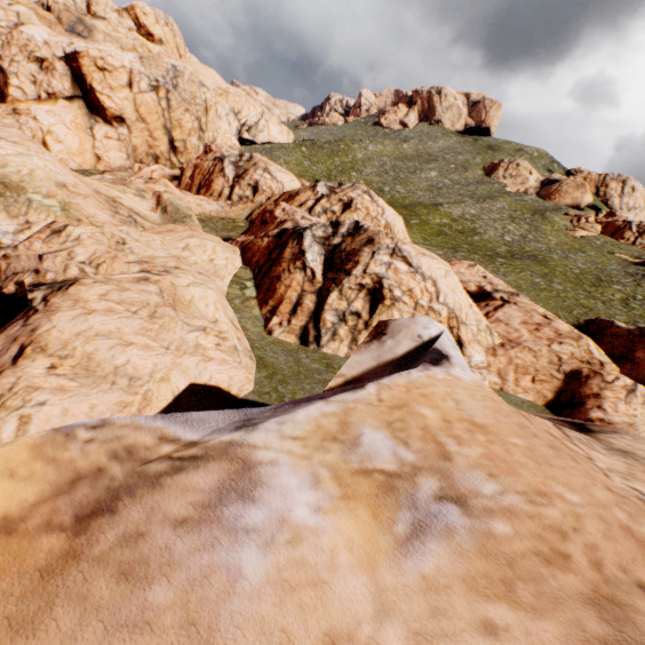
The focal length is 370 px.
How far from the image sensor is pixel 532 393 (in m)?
17.7

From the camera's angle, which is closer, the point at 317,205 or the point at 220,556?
the point at 220,556

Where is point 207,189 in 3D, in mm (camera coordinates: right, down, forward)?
(-14008, -16330, 44604)

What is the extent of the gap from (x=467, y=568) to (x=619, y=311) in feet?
130

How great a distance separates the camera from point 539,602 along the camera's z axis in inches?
106

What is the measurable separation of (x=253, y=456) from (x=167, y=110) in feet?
214

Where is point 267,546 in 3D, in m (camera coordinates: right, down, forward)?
(-0.40, 1.62, 2.70)

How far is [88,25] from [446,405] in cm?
7860

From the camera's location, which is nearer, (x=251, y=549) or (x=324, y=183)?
(x=251, y=549)

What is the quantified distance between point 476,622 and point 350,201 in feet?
110

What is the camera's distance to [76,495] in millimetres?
2835

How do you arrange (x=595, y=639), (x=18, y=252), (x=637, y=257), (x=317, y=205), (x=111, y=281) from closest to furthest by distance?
(x=595, y=639) → (x=111, y=281) → (x=18, y=252) → (x=317, y=205) → (x=637, y=257)

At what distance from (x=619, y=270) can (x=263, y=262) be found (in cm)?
4669

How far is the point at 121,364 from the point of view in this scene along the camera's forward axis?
11.5 m

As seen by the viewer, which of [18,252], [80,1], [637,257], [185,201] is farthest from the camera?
[80,1]

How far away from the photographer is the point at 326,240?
2192cm

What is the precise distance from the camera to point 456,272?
26968mm

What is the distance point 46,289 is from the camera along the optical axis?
1341 cm

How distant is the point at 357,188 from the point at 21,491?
1396 inches

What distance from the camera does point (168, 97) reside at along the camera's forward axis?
54.2 m

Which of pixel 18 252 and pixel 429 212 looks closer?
pixel 18 252

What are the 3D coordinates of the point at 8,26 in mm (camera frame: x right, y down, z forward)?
(-41548, -39220, 48358)

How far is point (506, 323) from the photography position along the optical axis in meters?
21.4
